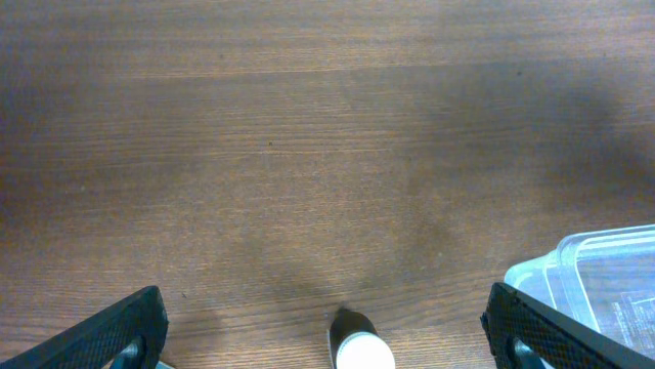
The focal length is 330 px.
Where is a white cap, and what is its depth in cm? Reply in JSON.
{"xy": [364, 352], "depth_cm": 17.6}
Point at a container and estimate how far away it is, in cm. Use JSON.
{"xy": [590, 280], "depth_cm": 30.1}
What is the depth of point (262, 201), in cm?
32.2
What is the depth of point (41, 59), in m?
0.379
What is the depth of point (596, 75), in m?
0.388
